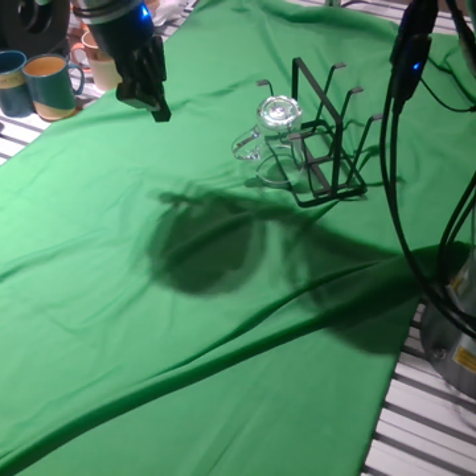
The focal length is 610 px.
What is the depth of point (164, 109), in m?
0.827
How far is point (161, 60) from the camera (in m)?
0.817
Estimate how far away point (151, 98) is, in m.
0.789
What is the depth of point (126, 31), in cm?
71.1
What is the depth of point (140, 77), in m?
0.766
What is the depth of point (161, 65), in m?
0.818
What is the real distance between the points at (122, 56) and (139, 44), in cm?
2.5
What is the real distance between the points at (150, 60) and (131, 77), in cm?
4.6
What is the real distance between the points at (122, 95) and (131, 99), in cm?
2.0
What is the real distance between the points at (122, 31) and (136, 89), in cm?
7.3
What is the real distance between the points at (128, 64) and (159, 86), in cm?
7.9
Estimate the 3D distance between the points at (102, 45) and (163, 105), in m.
0.123
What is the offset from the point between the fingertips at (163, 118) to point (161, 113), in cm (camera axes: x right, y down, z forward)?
0.1, -0.3, -2.1
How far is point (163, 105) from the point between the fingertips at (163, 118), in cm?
2.8
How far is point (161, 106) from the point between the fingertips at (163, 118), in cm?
3.1
